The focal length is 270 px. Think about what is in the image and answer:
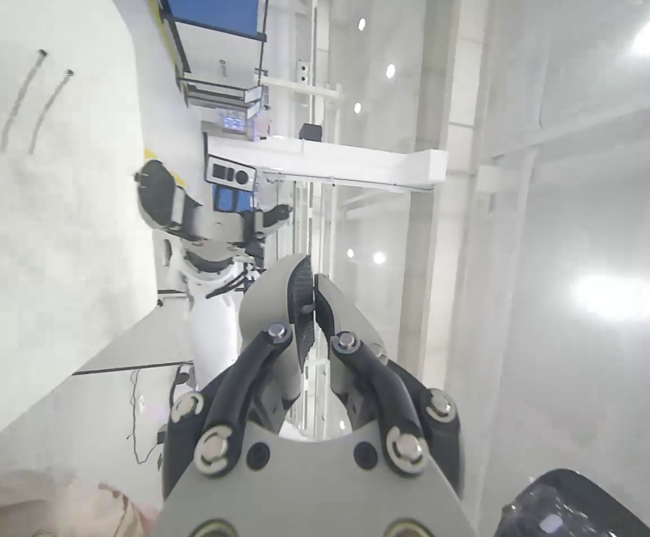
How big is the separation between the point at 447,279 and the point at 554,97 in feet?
6.352

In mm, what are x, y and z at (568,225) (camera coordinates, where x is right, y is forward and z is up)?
(2090, 2286, 373)

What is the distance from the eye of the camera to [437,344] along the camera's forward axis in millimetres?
3278

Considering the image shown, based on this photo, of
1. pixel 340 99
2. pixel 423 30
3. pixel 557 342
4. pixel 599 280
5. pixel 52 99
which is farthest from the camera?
pixel 340 99

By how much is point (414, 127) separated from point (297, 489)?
3.967m

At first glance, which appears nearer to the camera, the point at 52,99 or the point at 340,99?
the point at 52,99

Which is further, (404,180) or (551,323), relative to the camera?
(404,180)

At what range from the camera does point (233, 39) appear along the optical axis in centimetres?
248.0

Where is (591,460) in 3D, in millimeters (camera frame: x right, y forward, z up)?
(2193, 2037, -1573)

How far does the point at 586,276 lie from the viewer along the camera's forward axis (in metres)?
2.167

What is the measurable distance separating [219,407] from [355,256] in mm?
4738

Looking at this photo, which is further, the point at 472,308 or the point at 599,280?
the point at 472,308

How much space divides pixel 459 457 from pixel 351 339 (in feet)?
0.137

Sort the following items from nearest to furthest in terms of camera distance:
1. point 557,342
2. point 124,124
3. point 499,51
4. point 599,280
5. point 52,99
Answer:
point 52,99, point 124,124, point 599,280, point 557,342, point 499,51

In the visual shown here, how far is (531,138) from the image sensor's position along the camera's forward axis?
252.8cm

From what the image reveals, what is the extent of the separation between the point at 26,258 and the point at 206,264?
0.182 metres

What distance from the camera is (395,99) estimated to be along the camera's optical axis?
3.630m

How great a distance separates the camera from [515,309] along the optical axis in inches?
104.12

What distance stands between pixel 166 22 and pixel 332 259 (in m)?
4.000

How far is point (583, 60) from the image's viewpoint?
7.036ft

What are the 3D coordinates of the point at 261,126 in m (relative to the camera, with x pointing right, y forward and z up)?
(-0.878, 3.517, 1.946)

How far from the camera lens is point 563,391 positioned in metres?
2.262

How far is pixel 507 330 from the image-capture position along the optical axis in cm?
270.8
